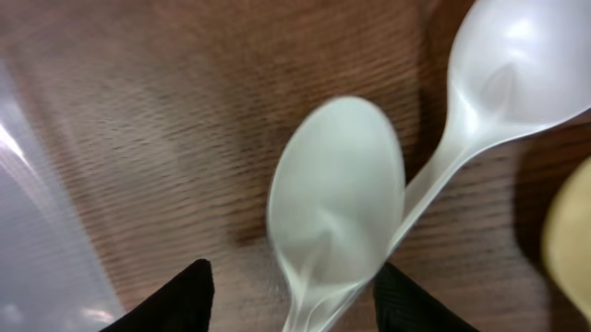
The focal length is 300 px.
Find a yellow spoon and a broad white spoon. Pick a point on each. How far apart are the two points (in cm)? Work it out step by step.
Yellow spoon: at (567, 229), depth ≈ 7.4 cm
Broad white spoon: at (337, 188), depth ≈ 9.0 cm
Offset across the image ≈ 5.6 cm
Depth offset = 9.0 − 7.4 = 1.6 cm
Total distance = √(offset across the image² + depth offset²) = √(5.6² + 1.6²) = 5.8 cm
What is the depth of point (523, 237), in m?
0.087
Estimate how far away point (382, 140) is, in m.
0.085
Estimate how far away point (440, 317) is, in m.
0.061
